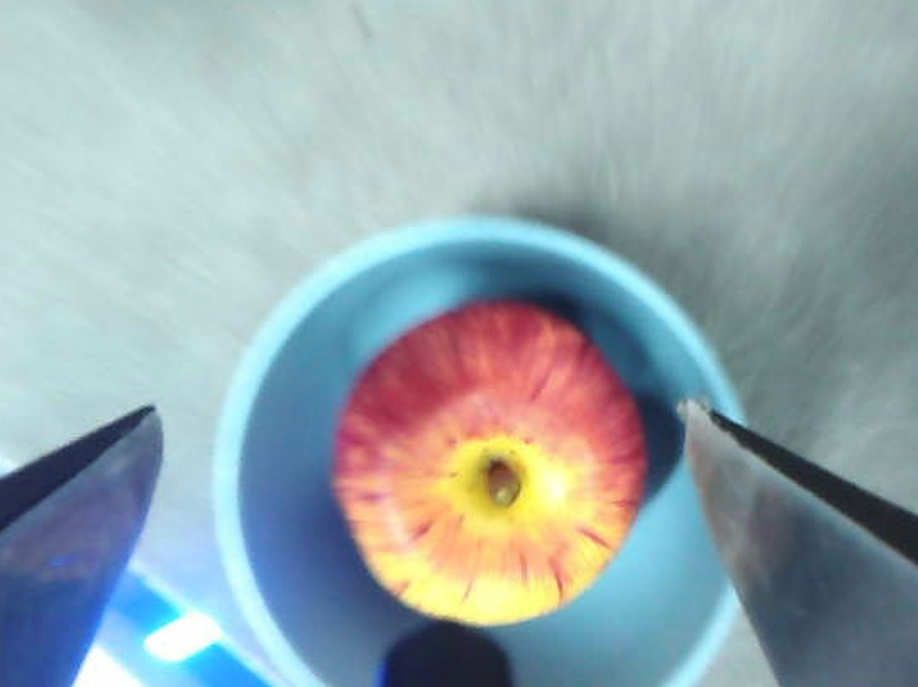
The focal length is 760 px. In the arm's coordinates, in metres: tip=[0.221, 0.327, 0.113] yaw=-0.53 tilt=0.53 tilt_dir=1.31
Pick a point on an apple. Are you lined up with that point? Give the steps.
Apple: pixel (492, 461)
Spot straight below the gripper: (468, 442)
Gap right in the image ≈ 0.005 m
Gap up in the image ≈ -0.004 m
Image right, in the arm's axes = (cos(yaw), sin(yaw)) = (cos(-0.53), sin(-0.53)) = (0.863, -0.506)
Image up, in the arm's axes = (-sin(yaw), cos(yaw)) = (0.506, 0.863)
Move = gap right × image right + gap up × image up = 0.005 × (0.863, -0.506) + (-0.004) × (0.506, 0.863) = (0.002, -0.006) m
New position = tip + move = (0.221, 0.327) + (0.002, -0.006) = (0.223, 0.321) m
Distance to move = √(0.002² + (-0.006)²) = 0.006 m
Lined up (within 0.02 m)? 0.006 < 0.02, so yes
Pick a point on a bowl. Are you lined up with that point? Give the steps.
Bowl: pixel (287, 450)
Spot straight below the gripper: (468, 442)
Gap right in the image ≈ -0.051 m
Gap up in the image ≈ -0.006 m
Image right, in the arm's axes = (cos(yaw), sin(yaw)) = (cos(-0.53), sin(-0.53)) = (0.863, -0.506)
Image up, in the arm's axes = (-sin(yaw), cos(yaw)) = (0.506, 0.863)
Move = gap right × image right + gap up × image up = -0.051 × (0.863, -0.506) + (-0.006) × (0.506, 0.863) = (-0.047, 0.021) m
New position = tip + move = (0.221, 0.327) + (-0.047, 0.021) = (0.174, 0.348) m
Distance to move = √((-0.047)² + 0.021²) = 0.051 m
Lined up (within 0.02 m)? 0.051 ≥ 0.02, so no
